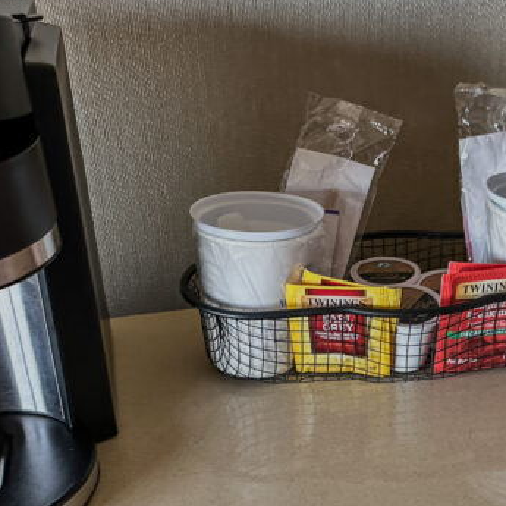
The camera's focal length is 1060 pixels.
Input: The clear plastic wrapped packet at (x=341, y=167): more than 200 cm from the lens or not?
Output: no
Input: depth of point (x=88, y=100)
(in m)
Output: 0.731 m
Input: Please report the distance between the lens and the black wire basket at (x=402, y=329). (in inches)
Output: 25.6 in
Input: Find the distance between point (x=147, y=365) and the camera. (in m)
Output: 0.707 m
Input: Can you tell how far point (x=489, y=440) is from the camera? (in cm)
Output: 61.3 cm
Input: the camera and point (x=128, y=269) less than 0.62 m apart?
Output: no
